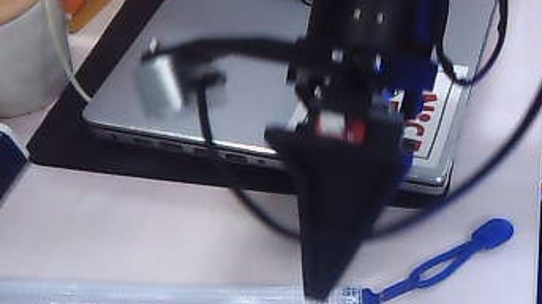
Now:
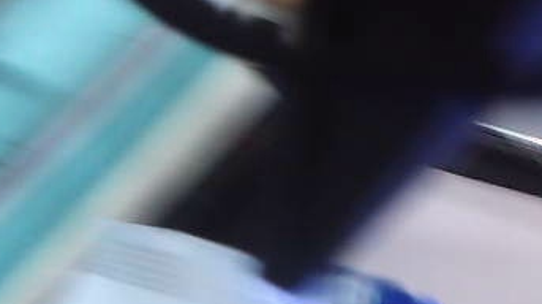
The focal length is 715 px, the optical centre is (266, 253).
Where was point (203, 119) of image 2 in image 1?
out of view
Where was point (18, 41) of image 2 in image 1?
out of view
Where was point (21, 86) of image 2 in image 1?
out of view
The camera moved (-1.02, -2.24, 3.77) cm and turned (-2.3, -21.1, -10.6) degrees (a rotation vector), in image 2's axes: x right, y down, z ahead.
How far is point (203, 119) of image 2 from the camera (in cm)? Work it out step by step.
In image 1: out of view, so can't triangulate
Depth ≈ 39.6 cm
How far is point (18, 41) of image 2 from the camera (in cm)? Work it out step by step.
In image 1: out of view, so can't triangulate
Depth ≈ 42.9 cm
